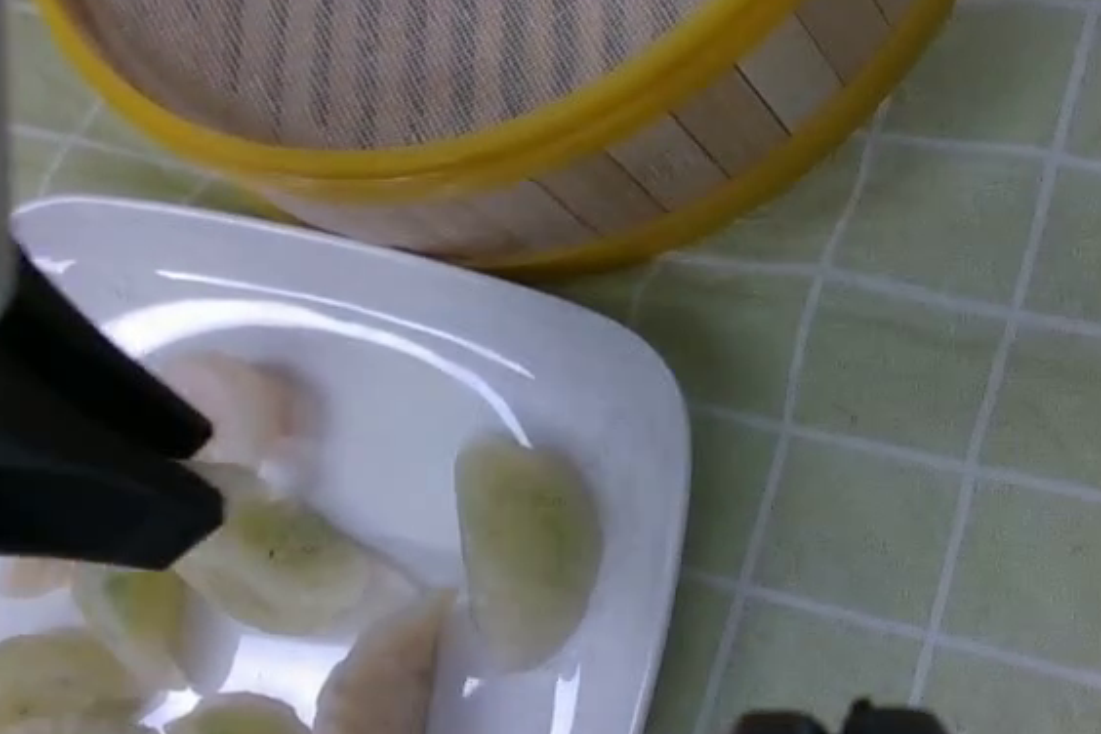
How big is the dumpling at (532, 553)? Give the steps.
Physical size ~ 5.2 cm
Edges: (520, 446), (544, 659)
Size in the image = sqrt((544 - 520)**2 + (659 - 446)**2) = 214 px
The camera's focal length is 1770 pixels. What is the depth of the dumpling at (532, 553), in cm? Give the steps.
Distance = focal length * physical size / size in the image = 1770 * 5.2 / 214 = 43.0 cm
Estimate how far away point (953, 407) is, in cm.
41.6
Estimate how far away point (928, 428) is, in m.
0.42
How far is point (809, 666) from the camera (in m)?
0.41
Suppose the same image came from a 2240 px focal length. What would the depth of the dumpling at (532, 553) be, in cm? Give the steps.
Distance = focal length * physical size / size in the image = 2240 * 5.2 / 214 = 54.4 cm
